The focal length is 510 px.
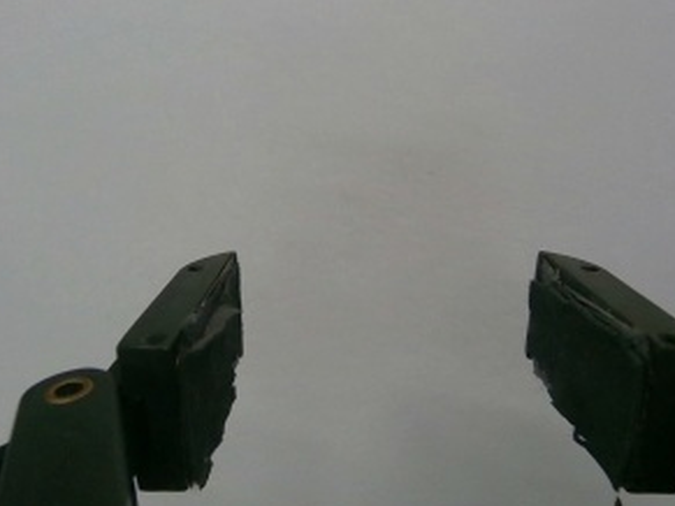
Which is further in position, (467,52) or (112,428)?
(467,52)

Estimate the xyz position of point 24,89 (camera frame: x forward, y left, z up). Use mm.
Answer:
(271, 168, 88)

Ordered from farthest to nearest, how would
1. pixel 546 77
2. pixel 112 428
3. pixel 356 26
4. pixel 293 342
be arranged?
1. pixel 356 26
2. pixel 546 77
3. pixel 293 342
4. pixel 112 428

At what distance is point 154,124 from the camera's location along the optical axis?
23.7 centimetres

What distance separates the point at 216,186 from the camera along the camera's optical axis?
211 mm

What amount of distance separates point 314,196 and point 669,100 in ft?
0.463

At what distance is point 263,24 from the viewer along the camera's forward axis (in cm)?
25.7

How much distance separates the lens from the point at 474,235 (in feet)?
0.585

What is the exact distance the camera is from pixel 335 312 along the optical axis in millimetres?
174

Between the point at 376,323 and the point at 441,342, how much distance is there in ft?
0.073

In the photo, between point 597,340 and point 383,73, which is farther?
point 383,73

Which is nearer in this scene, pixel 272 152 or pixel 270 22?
pixel 272 152

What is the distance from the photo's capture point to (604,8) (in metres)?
0.220

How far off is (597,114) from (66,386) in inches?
7.85

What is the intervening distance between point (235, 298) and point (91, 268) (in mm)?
132

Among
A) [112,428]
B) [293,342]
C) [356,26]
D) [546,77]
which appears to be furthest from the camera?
[356,26]

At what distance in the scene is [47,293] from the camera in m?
0.201

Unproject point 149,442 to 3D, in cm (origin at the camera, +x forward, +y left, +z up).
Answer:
(7.0, 2.6, -2.6)

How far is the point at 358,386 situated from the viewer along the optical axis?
0.160 m

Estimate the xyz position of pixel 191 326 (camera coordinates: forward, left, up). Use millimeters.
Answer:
(75, 22, -11)

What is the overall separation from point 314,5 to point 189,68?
0.071m

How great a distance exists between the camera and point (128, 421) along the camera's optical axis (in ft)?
0.223

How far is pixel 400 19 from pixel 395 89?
0.045 m
